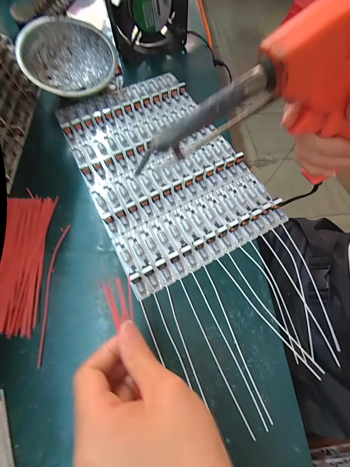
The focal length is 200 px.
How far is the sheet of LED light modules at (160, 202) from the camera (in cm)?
26.3
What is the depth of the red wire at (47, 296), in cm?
21.1
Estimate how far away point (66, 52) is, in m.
0.27
